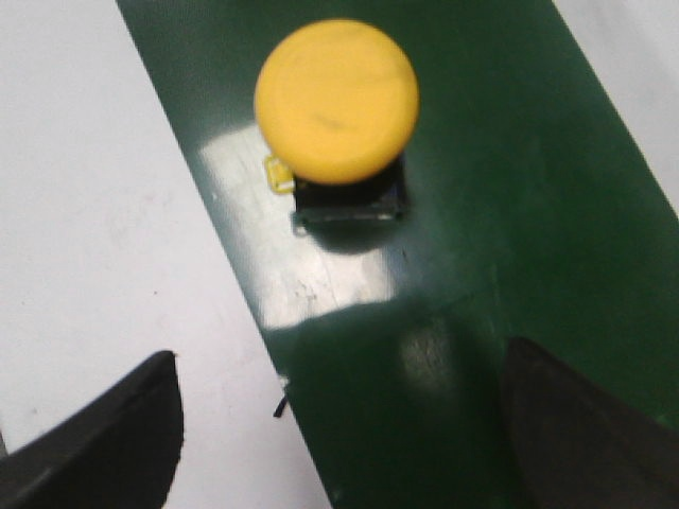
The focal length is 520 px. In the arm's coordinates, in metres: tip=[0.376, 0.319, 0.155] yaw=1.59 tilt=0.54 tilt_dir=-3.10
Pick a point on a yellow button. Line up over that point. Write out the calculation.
Yellow button: pixel (337, 95)
Where the gripper would land: (351, 368)
Error right in the image ≈ -0.001 m
Error up in the image ≈ 0.062 m
Image right, in the arm's axes = (cos(yaw), sin(yaw)) = (cos(1.59), sin(1.59)) = (-0.019, 1.000)
Image up, in the arm's axes = (-sin(yaw), cos(yaw)) = (-1.000, -0.019)
Move = error right · image right + error up · image up = -0.001 · (-0.019, 1.000) + 0.062 · (-1.000, -0.019) = (-0.062, -0.002) m
Target = tip + move = (0.376, 0.319) + (-0.062, -0.002) = (0.314, 0.317) m
Distance to move = √((-0.062)² + (-0.002)²) = 0.062 m
Lined up before the move (within 0.02 m)? 0.062 ≥ 0.02, so no
